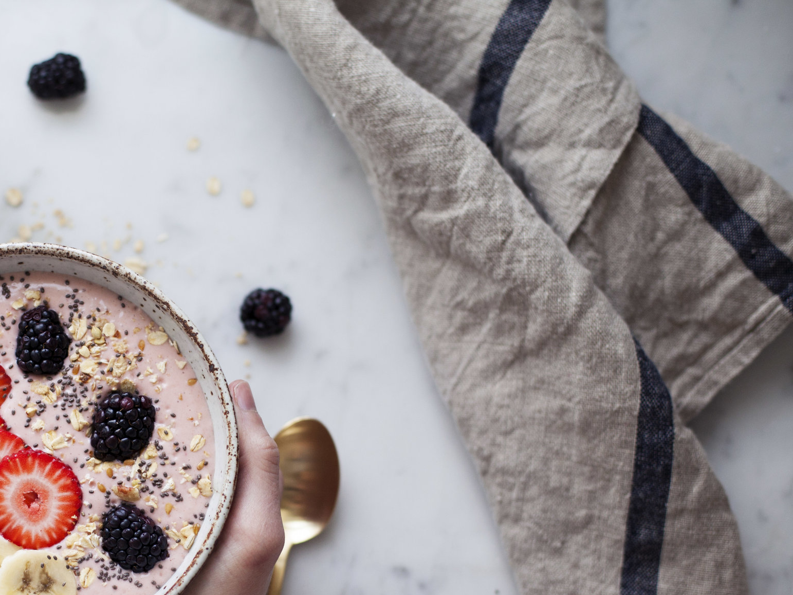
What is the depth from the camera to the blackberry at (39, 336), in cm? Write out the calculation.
Edges: (43, 306), (43, 374)
True span across the view ≈ 2.6 cm
Apparent span = 374 - 306 = 68 px
Focal length ≈ 1690 px
Depth = focal length · true span / apparent span = 1690 · 2.6 / 68 = 64.6 cm
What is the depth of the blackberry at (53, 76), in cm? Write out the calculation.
Edges: (27, 78), (85, 78)
True span across the view ≈ 2.4 cm
Apparent span = 85 - 27 = 58 px
Depth = focal length · true span / apparent span = 1690 · 2.4 / 58 = 69.9 cm
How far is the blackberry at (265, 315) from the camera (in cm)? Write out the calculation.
Edges: (240, 312), (291, 312)
True span across the view ≈ 2.1 cm
Apparent span = 291 - 240 = 51 px
Depth = focal length · true span / apparent span = 1690 · 2.1 / 51 = 69.6 cm
